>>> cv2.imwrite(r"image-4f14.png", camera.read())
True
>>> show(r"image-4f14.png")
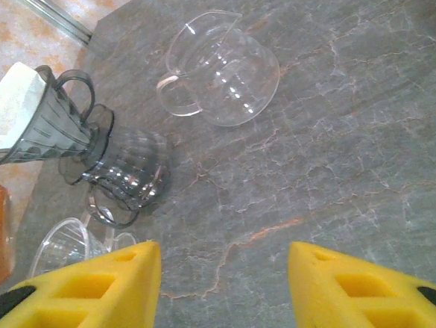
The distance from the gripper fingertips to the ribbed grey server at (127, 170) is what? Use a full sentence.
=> Measured from the fingertips, the ribbed grey server at (127, 170) is 25.8 cm away.
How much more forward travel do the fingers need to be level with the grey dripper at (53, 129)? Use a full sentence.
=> The along-axis distance from the fingertips to the grey dripper at (53, 129) works out to 17.2 cm.
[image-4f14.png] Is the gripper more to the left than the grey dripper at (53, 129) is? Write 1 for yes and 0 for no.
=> 0
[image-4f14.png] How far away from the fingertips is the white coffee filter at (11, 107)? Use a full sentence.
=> Measured at the fingertips, my distance to the white coffee filter at (11, 107) is 25.1 cm.
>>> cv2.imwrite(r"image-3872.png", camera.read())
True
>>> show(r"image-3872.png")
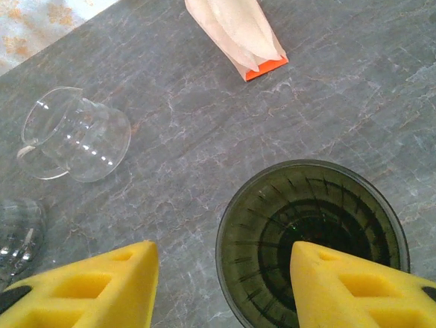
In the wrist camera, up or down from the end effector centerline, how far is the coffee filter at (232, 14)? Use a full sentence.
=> In the tool frame, the up-or-down offset from the tool line to the coffee filter at (232, 14) is 6.4 cm up.
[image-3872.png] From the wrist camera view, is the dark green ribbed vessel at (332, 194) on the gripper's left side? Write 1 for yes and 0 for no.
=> 0
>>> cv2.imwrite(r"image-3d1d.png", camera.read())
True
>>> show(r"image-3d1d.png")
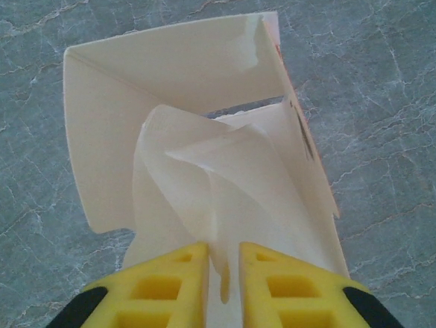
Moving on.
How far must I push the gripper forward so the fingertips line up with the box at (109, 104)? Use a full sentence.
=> The fingertips would draw level with the box at (109, 104) after a forward move of 1.0 cm.
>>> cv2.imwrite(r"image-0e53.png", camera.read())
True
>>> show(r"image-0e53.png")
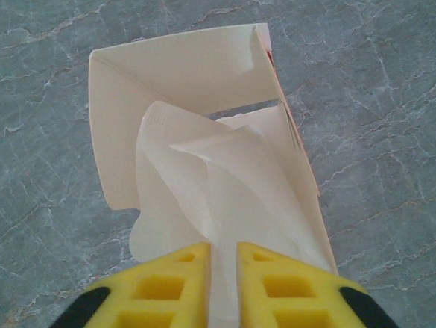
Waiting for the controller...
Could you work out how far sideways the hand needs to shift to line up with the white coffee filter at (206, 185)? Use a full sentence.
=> With respect to the gripper tips, the lateral displacement of the white coffee filter at (206, 185) is 0.7 cm to the left.
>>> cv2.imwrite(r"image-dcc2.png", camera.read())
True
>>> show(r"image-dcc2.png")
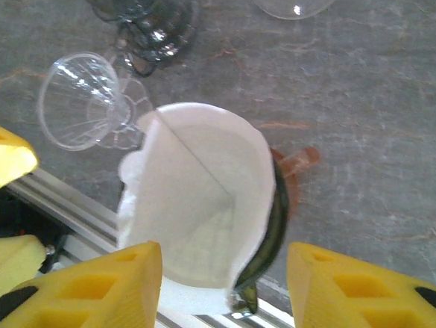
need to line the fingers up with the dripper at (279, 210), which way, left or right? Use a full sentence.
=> Compared with the jaws, the dripper at (279, 210) is off to the right.
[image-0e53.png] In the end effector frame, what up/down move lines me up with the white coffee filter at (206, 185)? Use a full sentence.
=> In the gripper's frame, the white coffee filter at (206, 185) sits relative to its pointing line, up or down, at 1.5 cm up.
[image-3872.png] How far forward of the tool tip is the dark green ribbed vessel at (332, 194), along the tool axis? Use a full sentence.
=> The remaining forward travel before the fingers are even with the dark green ribbed vessel at (332, 194) is 8.4 cm.
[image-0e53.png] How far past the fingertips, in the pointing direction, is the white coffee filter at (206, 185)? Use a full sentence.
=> Along the gripper's pointing direction, the white coffee filter at (206, 185) lies ahead of the fingertips by 1.8 cm.
